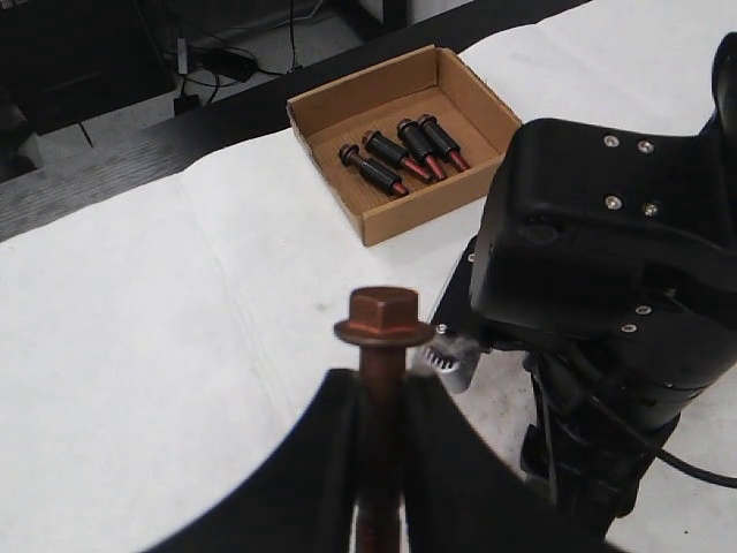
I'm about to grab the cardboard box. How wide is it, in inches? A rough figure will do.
Looks like 6 inches.
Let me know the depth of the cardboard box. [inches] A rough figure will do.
Depth: 21 inches.
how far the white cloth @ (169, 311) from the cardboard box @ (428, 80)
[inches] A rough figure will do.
About 12 inches, straight-line.
